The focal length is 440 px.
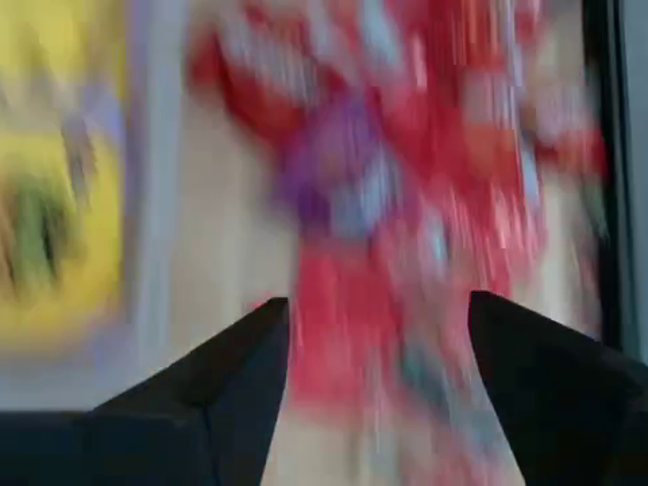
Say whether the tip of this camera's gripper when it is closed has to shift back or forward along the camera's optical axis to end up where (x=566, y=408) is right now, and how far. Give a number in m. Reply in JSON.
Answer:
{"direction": "back", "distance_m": 0.042}

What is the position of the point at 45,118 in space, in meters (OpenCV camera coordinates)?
(-0.121, -0.055, 0.194)

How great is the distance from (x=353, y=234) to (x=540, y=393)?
0.168 metres

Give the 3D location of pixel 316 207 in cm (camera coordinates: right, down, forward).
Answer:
(-0.3, -1.8, 22.0)

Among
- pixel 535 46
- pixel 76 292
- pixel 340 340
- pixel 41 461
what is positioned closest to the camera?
pixel 41 461

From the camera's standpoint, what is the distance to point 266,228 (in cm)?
22.8

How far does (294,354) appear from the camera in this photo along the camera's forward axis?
0.735ft

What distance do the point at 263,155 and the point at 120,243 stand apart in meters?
0.081

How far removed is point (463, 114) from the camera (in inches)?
9.71

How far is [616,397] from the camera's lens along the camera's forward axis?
0.059 meters

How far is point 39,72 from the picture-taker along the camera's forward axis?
0.195 meters

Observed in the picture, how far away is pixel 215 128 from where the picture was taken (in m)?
0.222

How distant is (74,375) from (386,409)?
0.154 m

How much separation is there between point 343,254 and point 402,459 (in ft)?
0.391

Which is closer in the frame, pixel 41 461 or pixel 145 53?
pixel 41 461

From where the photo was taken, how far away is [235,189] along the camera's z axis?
224 millimetres

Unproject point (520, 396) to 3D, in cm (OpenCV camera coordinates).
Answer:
(3.7, 2.9, 8.0)

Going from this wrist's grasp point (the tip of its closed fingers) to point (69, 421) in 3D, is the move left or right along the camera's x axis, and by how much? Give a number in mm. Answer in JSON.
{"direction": "left", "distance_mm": 34}

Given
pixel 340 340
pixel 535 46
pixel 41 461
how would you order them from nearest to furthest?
pixel 41 461, pixel 340 340, pixel 535 46

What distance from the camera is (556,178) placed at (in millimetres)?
311

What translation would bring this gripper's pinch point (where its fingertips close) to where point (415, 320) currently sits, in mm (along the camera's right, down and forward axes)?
(37, 25, 138)

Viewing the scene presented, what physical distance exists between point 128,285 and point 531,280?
248 millimetres

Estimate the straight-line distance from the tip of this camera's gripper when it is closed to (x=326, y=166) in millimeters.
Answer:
122

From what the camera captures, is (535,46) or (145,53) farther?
(535,46)

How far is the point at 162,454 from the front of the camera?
4.5 cm

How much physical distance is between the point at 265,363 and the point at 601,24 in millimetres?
386

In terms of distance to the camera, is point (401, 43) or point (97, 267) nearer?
point (97, 267)
